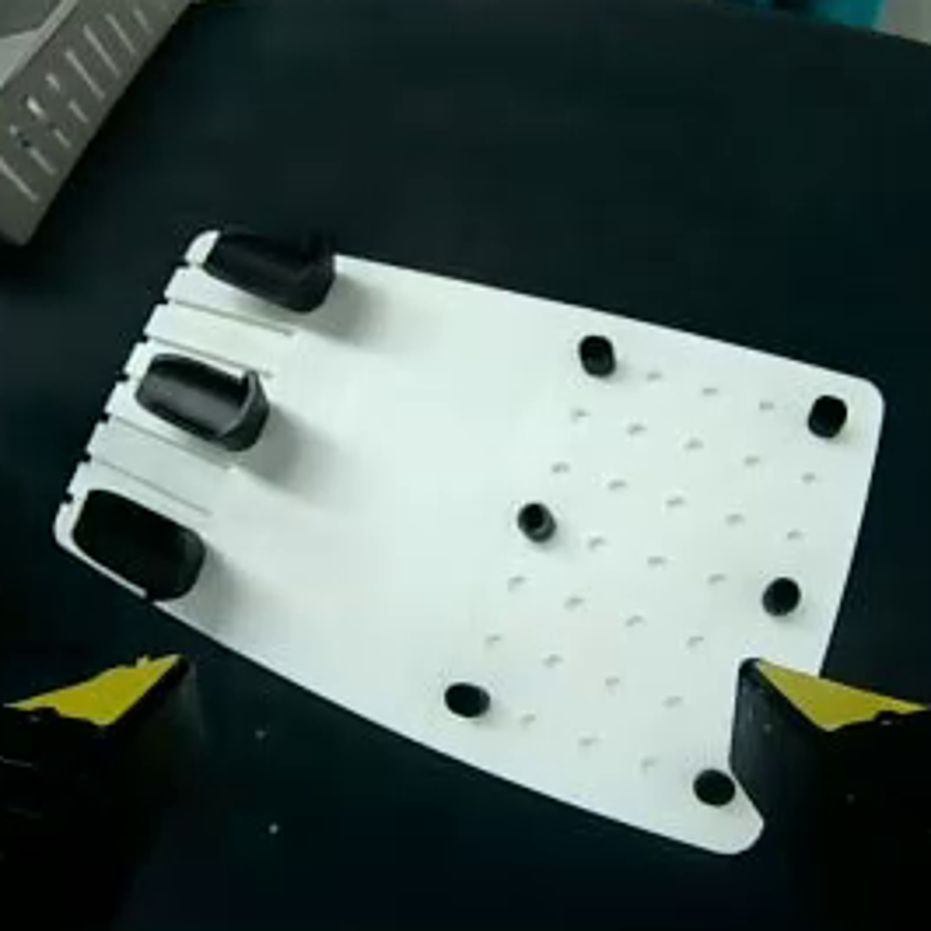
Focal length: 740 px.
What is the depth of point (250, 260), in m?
0.28
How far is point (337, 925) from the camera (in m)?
0.20
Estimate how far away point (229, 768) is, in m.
0.24
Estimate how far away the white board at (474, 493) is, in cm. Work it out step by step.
Actual size ≈ 15.7 cm
Edge pixels: (389, 726), (545, 302)
Size in the image = sqrt((545 - 389)^2 + (726 - 302)^2) = 452 px
Distance from the camera = focal length * actual size / size in the image = 740 * 15.7 / 452 = 25.7 cm
